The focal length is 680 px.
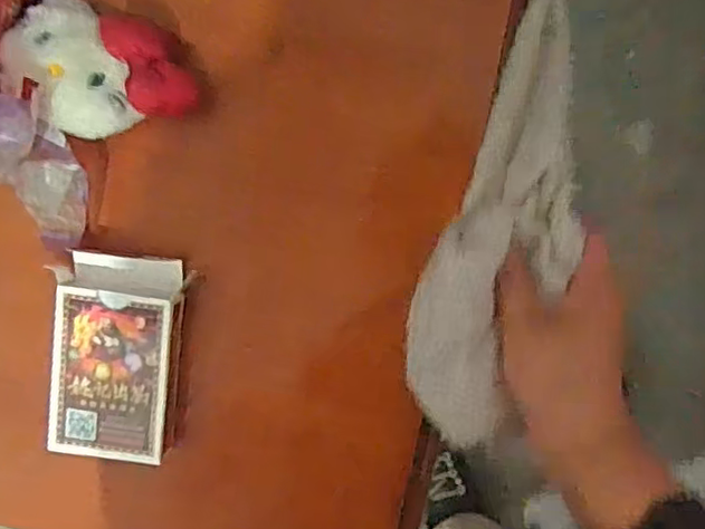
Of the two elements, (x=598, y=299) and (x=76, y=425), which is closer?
(x=598, y=299)

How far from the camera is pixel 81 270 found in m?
0.36

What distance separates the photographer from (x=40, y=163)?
0.34 metres

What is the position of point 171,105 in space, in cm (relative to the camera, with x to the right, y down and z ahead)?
(-8.6, -7.6, 32.5)

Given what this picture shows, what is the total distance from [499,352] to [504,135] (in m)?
0.11

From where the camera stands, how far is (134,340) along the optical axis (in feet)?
1.14

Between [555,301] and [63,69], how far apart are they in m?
0.26

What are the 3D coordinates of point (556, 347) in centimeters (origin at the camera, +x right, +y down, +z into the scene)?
(9.8, 4.0, 32.0)

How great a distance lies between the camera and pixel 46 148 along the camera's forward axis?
0.34m

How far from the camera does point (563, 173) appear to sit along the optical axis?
330mm

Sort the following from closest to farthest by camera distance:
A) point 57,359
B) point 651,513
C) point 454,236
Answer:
point 651,513 < point 454,236 < point 57,359

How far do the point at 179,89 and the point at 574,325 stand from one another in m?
0.22

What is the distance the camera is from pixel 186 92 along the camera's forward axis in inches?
12.88

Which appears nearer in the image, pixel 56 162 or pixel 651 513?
pixel 651 513

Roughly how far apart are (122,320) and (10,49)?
0.449ft

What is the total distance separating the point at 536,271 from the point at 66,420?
0.25 m

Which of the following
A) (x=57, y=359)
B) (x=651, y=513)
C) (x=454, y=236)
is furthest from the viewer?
(x=57, y=359)

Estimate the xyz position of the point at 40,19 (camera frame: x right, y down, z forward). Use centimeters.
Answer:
(-14.5, -11.5, 32.2)

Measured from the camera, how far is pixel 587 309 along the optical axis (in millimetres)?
321

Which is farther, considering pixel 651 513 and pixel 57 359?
pixel 57 359

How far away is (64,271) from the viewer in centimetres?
35.6

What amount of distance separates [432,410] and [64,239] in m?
0.21

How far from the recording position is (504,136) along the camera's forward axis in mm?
330
